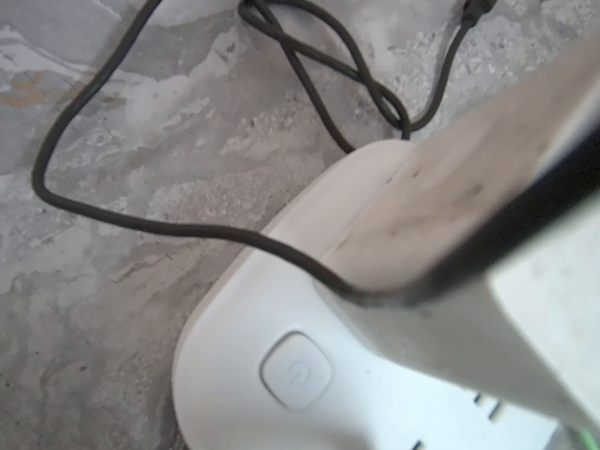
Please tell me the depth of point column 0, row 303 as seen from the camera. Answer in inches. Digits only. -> 4
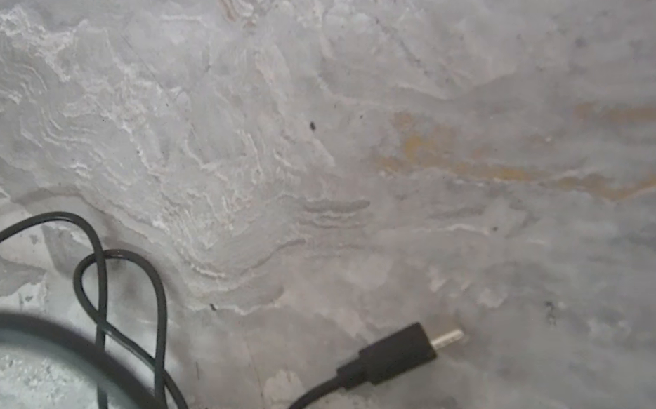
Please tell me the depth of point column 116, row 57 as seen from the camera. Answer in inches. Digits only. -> 6
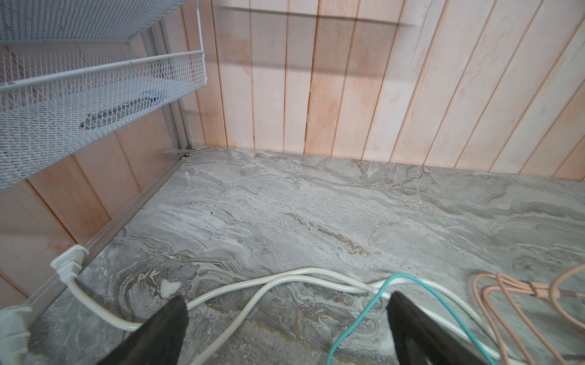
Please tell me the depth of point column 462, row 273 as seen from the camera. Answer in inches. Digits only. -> 10
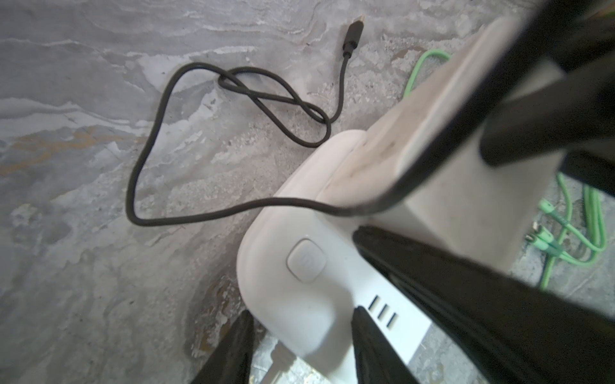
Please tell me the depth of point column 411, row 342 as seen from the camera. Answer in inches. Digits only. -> 4
